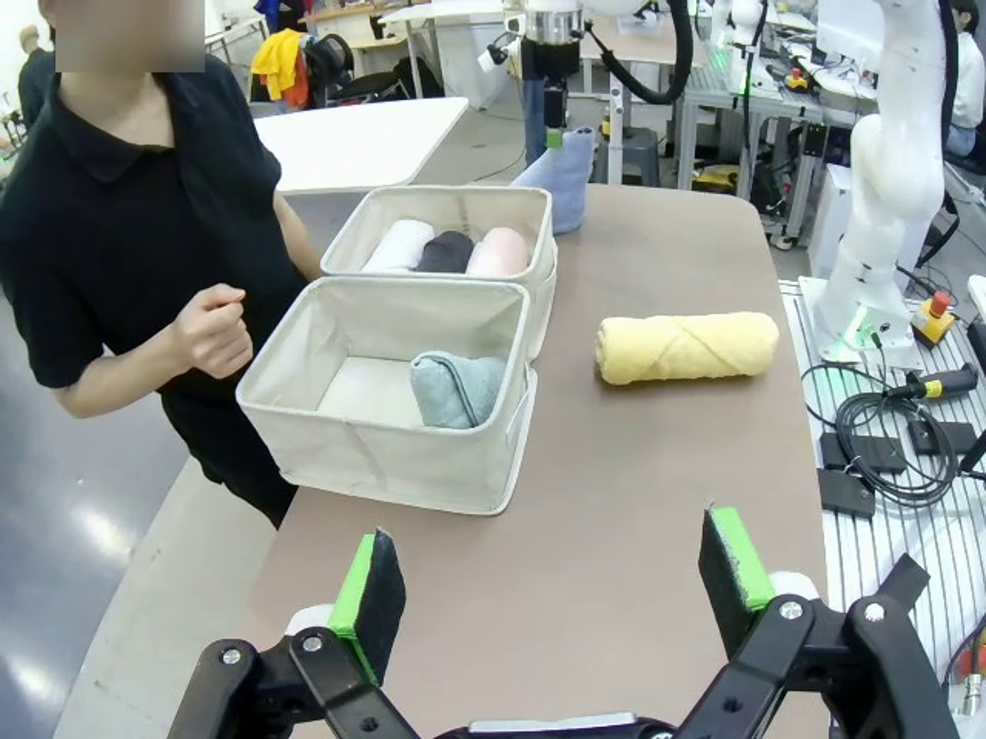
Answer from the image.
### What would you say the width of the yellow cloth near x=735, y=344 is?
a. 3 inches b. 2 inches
a

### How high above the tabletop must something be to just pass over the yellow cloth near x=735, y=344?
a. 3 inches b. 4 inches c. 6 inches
a

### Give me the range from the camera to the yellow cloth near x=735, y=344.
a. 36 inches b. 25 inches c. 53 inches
b

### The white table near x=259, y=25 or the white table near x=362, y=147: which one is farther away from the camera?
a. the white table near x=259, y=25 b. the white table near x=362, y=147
a

